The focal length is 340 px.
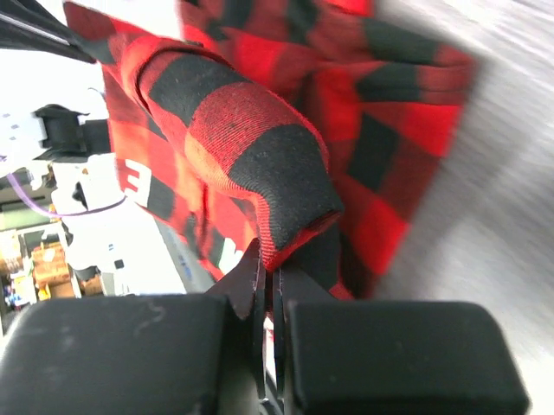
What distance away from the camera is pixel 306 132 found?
0.128 m

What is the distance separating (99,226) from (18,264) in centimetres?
318.0

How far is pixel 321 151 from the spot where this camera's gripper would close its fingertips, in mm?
48

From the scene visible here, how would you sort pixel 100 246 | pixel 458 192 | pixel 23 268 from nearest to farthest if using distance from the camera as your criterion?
pixel 458 192
pixel 100 246
pixel 23 268

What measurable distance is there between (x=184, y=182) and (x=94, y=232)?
3.630ft

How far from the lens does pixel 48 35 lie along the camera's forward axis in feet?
0.624

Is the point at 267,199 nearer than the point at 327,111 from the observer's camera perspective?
Yes

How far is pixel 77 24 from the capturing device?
196mm

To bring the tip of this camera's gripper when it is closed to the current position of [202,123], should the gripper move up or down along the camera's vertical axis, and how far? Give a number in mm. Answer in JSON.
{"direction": "up", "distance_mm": 52}

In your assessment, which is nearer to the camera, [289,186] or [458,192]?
[289,186]

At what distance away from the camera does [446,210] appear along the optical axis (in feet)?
0.525

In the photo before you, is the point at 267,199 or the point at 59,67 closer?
the point at 267,199

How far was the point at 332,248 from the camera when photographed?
0.152 meters

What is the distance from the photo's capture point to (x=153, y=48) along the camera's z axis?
168 mm

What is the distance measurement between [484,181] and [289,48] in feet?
0.446

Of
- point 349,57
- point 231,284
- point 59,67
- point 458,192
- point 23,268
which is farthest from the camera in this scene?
point 23,268

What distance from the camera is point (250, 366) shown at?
6.1 cm

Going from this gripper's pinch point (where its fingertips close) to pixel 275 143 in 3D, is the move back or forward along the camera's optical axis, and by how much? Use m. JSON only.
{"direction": "back", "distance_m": 0.028}

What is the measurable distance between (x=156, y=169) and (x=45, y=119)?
1.222 ft

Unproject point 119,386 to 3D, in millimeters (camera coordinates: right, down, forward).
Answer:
(-14, 16, 30)

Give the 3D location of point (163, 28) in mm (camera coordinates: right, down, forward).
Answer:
(-131, -203, 383)

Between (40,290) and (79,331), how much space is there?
4308mm

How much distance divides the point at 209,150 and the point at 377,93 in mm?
94

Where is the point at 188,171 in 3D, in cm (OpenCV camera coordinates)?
(-6.7, -2.6, 25.0)

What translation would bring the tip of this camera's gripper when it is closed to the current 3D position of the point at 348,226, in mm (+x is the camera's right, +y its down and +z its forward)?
(46, -6, 61)

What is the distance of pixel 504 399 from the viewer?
0.029 metres

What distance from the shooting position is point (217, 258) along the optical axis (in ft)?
0.832
